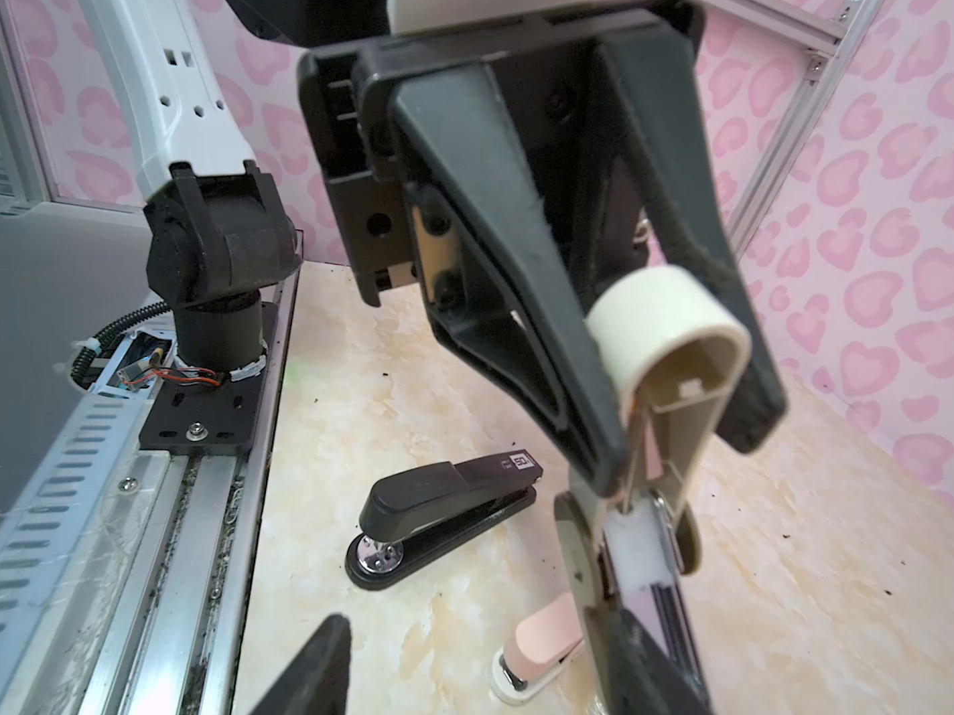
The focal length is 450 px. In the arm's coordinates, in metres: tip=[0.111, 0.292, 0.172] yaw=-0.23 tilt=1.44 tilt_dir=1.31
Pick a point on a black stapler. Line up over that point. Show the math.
Black stapler: at (441, 513)
Where the gripper would land: below the image
Gap right in the image ≈ 0.008 m
Gap up in the image ≈ 0.136 m
Image right, in the arm's axes = (cos(yaw), sin(yaw)) = (cos(-0.23), sin(-0.23)) = (0.974, -0.228)
Image up, in the arm's axes = (-sin(yaw), cos(yaw)) = (0.228, 0.974)
Move = gap right × image right + gap up × image up = 0.008 × (0.974, -0.228) + 0.136 × (0.228, 0.974) = (0.039, 0.131) m
New position = tip + move = (0.111, 0.292) + (0.039, 0.131) = (0.150, 0.423) m
Distance to move = √(0.039² + 0.131²) = 0.137 m
Already lined up (within 0.02 m)? 0.137 ≥ 0.02, so no
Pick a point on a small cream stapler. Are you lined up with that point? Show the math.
Small cream stapler: at (666, 326)
Where the gripper would land: below the image
Gap right in the image ≈ 0.014 m
Gap up in the image ≈ 0.009 m
Image right, in the arm's axes = (cos(yaw), sin(yaw)) = (cos(-0.23), sin(-0.23)) = (0.974, -0.228)
Image up, in the arm's axes = (-sin(yaw), cos(yaw)) = (0.228, 0.974)
Move = gap right × image right + gap up × image up = 0.014 × (0.974, -0.228) + 0.009 × (0.228, 0.974) = (0.016, 0.006) m
New position = tip + move = (0.111, 0.292) + (0.016, 0.006) = (0.127, 0.298) m
Distance to move = √(0.016² + 0.006²) = 0.017 m
Lined up (within 0.02 m)? 0.017 < 0.02, so yes
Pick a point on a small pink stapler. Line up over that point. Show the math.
Small pink stapler: at (538, 647)
Where the gripper would land: below the image
Gap right in the image ≈ 0.063 m
Gap up in the image ≈ 0.068 m
Image right, in the arm's axes = (cos(yaw), sin(yaw)) = (cos(-0.23), sin(-0.23)) = (0.974, -0.228)
Image up, in the arm's axes = (-sin(yaw), cos(yaw)) = (0.228, 0.974)
Move = gap right × image right + gap up × image up = 0.063 × (0.974, -0.228) + 0.068 × (0.228, 0.974) = (0.077, 0.052) m
New position = tip + move = (0.111, 0.292) + (0.077, 0.052) = (0.188, 0.344) m
Distance to move = √(0.077² + 0.052²) = 0.093 m
Already lined up (within 0.02 m)? 0.093 ≥ 0.02, so no
